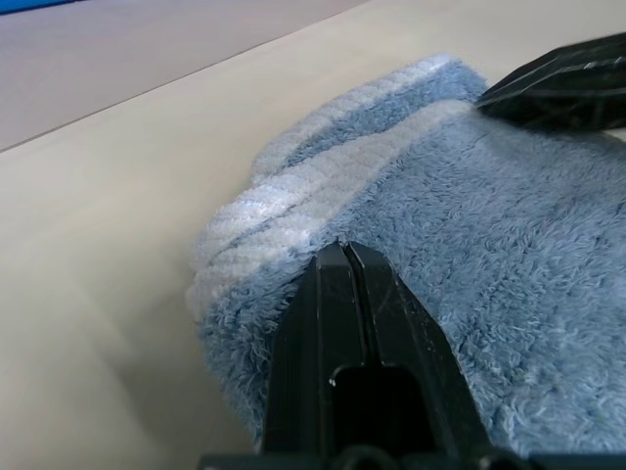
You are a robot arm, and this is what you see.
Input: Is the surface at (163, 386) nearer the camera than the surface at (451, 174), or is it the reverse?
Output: The surface at (163, 386) is nearer.
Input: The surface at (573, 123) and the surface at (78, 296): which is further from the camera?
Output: That would be the surface at (573, 123).
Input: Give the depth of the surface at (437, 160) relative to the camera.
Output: It's about 133 mm away.
